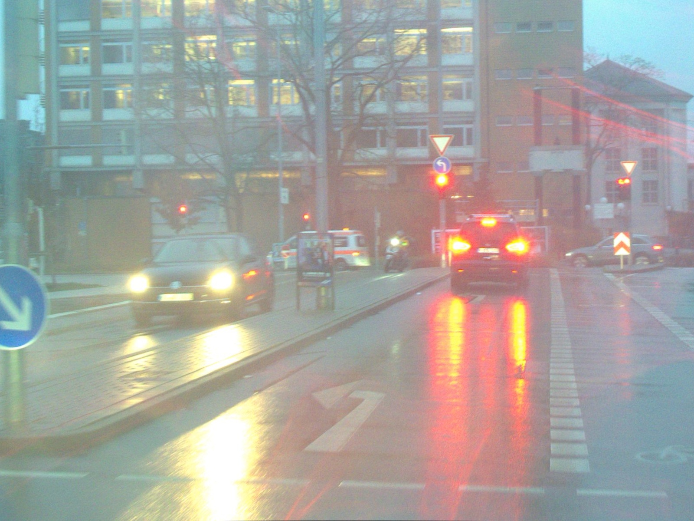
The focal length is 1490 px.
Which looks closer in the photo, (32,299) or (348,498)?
(348,498)

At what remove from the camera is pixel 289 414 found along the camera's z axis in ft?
34.0

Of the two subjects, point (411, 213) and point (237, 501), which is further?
point (411, 213)

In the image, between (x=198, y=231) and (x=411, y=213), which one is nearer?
(x=198, y=231)

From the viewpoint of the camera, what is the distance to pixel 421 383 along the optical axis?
51370 mm

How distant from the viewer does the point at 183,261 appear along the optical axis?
1058 centimetres

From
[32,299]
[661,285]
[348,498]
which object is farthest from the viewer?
[661,285]

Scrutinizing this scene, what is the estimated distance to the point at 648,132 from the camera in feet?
174

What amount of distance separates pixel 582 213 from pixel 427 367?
24.4ft

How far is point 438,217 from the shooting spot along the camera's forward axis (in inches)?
2018

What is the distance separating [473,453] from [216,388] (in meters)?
41.1

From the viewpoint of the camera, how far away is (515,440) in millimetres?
50678

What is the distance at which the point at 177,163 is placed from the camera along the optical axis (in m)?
10.5

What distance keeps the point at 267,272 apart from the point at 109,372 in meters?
1.32

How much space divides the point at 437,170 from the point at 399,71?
362 cm

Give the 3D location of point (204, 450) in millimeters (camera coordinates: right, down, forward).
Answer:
(-990, 1314, 10361)

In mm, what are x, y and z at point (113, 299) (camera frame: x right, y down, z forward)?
(-1638, 271, 10443)

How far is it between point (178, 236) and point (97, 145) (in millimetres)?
855

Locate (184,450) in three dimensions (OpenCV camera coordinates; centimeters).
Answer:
(-114, 132, 1042)

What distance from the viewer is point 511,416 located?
167 ft

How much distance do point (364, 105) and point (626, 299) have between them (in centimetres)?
1109

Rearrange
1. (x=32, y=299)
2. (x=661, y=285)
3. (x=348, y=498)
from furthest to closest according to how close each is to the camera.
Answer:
(x=661, y=285)
(x=32, y=299)
(x=348, y=498)

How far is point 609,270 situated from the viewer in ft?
165
